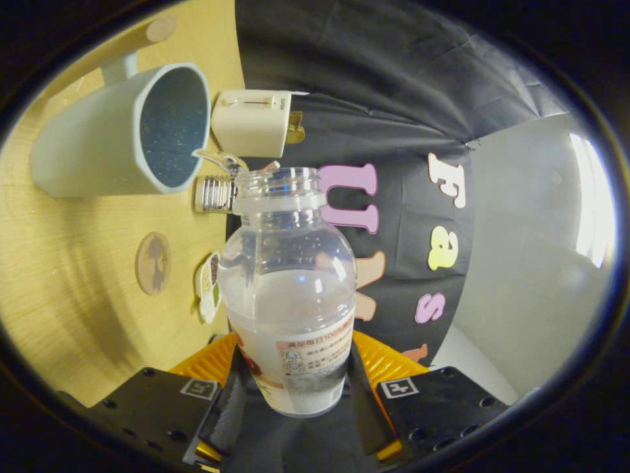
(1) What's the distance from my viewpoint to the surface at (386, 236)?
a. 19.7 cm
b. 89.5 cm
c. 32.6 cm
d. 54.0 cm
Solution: b. 89.5 cm
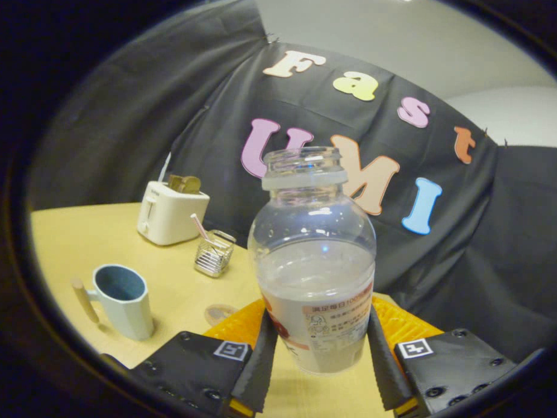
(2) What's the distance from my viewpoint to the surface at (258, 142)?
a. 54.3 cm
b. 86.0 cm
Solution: b. 86.0 cm
